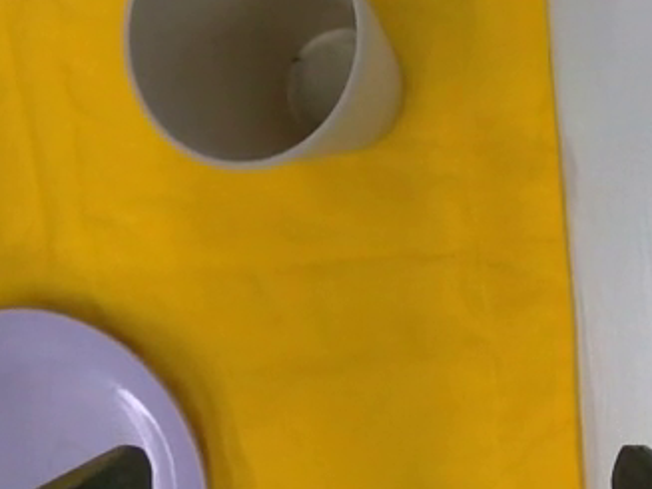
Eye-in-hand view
- If the gripper moved a little to the right in this view, would it get closer to the cup?
A: yes
B: no
- B
- From the camera's view, to which side is the gripper displaced from the cup, left or right?
A: left
B: right
- B
- Imagine wiping the image blank with a sideways stroke beginning at the left border. Does the plate @ (x=24, y=392) vanish ahead of the centre point?
A: no
B: yes
- B
